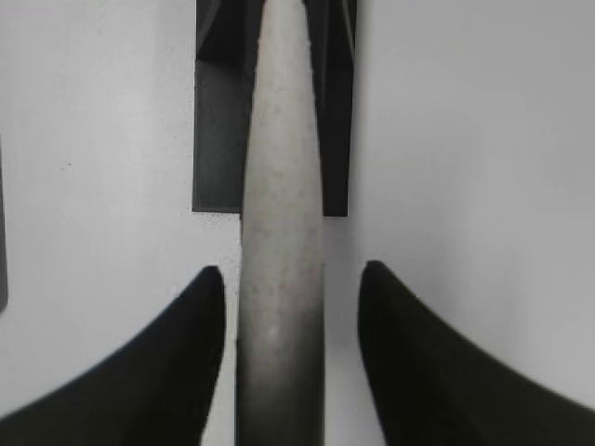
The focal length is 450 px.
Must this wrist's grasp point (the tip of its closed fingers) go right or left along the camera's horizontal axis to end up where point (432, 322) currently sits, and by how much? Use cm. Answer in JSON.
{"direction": "right", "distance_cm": 2.7}

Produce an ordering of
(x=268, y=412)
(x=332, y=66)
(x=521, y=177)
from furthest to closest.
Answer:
(x=521, y=177), (x=332, y=66), (x=268, y=412)

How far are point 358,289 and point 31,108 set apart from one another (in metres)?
0.183

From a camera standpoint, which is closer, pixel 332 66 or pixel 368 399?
pixel 332 66

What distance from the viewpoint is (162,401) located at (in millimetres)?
68

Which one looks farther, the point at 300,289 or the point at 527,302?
the point at 527,302

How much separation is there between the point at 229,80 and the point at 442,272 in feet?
0.484

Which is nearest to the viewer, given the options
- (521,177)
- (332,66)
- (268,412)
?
(268,412)

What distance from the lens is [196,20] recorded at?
218 mm

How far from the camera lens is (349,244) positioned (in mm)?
237

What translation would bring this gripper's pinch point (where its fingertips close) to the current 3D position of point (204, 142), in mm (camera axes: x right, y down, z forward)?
(-45, -56, 101)

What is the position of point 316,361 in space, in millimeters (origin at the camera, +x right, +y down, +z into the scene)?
(4, 33, 96)

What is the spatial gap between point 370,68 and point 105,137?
0.443ft

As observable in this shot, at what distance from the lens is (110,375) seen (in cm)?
7.2

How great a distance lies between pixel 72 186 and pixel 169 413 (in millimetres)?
180

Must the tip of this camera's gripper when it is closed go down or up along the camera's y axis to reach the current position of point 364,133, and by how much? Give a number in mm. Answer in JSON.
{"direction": "up", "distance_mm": 63}

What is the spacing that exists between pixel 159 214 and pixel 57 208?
48mm

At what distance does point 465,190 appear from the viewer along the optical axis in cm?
24.1

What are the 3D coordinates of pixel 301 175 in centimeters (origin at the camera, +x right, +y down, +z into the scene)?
(0.0, -0.6, 9.4)

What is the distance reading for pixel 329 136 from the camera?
22.7 cm

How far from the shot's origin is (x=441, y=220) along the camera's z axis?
241mm

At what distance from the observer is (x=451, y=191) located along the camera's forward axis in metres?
0.240

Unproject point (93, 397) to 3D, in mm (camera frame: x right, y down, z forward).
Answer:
(-29, 27, 65)

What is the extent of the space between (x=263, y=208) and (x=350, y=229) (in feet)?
0.485

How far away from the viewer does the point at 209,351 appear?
9.8 centimetres

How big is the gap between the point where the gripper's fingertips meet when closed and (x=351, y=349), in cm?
13.4

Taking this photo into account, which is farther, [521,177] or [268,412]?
[521,177]
